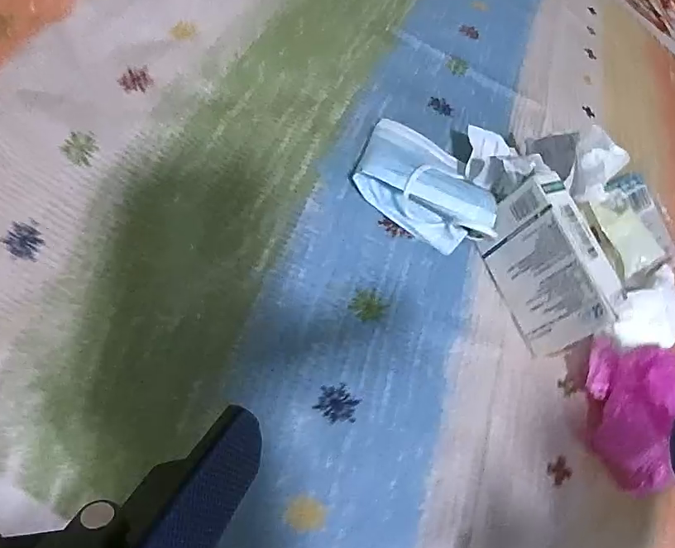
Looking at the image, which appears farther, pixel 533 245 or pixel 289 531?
pixel 533 245

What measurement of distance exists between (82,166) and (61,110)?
0.143 feet

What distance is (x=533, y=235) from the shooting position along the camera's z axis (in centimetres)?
28.6

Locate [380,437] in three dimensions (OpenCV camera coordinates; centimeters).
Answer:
(2.0, 8.5, 25.6)

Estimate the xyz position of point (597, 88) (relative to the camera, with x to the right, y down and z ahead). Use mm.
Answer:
(273, -205, 472)

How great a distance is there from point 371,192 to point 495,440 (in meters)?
0.165

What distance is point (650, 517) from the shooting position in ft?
0.932

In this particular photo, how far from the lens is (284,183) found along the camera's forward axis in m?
0.297

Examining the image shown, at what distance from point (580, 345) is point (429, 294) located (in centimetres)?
12.0

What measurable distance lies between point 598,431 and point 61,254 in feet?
1.092

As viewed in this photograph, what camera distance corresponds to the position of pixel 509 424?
11.01 inches

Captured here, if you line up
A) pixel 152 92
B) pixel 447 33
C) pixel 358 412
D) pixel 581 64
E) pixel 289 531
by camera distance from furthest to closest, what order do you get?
pixel 581 64 → pixel 447 33 → pixel 152 92 → pixel 358 412 → pixel 289 531

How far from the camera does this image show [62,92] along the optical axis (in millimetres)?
264

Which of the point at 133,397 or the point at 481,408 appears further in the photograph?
the point at 481,408

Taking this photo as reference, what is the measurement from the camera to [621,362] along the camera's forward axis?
28.2cm

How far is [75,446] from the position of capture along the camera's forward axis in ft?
0.681

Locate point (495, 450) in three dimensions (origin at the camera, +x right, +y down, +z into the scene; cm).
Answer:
(8.7, 10.2, 27.0)

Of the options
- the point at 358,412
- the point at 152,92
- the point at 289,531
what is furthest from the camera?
the point at 152,92

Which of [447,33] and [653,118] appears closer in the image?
[447,33]

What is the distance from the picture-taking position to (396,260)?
11.91 inches

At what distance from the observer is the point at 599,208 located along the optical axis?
0.296 metres

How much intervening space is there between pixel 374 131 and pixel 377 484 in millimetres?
217

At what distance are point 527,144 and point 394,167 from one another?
0.147 meters
